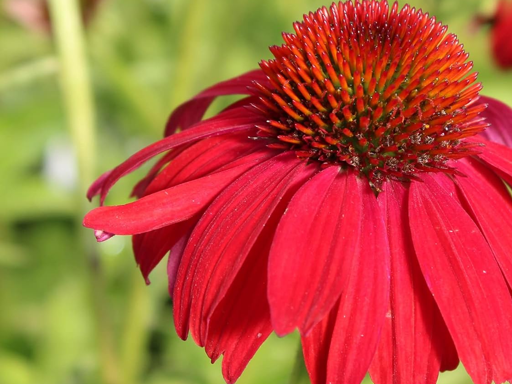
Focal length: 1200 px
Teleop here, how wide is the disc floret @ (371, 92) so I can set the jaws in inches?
about 1.4 inches
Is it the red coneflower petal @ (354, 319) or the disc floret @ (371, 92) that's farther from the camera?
the disc floret
